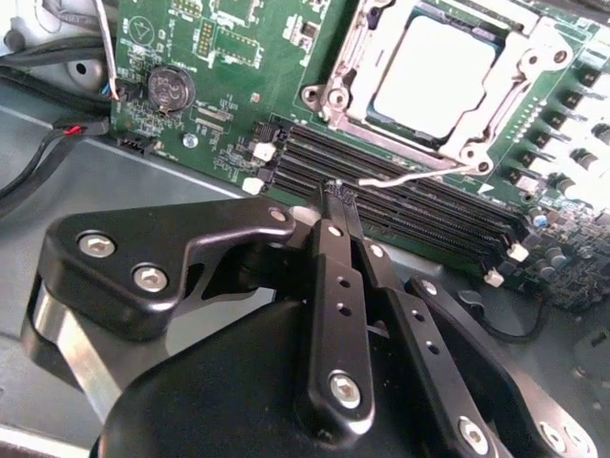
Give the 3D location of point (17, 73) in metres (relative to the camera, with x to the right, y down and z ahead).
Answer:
(-0.161, -0.086, 0.210)

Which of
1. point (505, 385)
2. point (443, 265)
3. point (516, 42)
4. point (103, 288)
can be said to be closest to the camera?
point (103, 288)

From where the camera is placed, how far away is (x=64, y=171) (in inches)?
6.98

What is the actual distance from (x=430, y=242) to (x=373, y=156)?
0.064m

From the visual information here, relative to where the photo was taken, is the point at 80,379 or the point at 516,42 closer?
the point at 80,379

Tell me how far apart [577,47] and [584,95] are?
21 mm

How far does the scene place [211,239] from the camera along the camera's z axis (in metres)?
0.090

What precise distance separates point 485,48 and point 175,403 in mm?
170

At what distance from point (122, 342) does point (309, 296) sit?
0.040 metres

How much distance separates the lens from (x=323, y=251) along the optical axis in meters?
0.105

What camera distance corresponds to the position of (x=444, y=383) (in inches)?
2.93

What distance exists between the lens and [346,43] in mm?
164

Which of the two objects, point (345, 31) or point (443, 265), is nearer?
point (345, 31)

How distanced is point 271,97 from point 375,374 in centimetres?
14.6

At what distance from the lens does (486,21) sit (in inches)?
6.11

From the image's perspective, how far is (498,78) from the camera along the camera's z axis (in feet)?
0.534

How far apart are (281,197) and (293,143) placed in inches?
1.33

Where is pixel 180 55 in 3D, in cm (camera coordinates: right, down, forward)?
(-5.9, -8.2, 18.0)

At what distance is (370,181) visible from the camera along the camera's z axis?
200mm

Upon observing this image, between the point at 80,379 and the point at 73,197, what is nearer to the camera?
the point at 80,379

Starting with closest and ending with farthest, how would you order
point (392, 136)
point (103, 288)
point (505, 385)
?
point (103, 288), point (505, 385), point (392, 136)

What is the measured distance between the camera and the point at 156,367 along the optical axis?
62mm

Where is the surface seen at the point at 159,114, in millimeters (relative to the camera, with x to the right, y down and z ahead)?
(-76, -59, 197)
